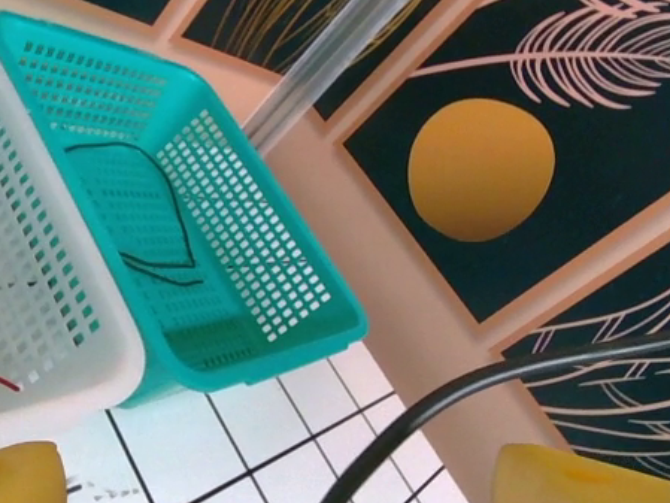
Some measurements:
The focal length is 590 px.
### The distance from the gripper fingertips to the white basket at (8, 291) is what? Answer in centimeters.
Around 33.5cm, I'd say.

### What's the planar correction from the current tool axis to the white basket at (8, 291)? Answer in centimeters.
Go 17.2cm to the left and 11.8cm down.

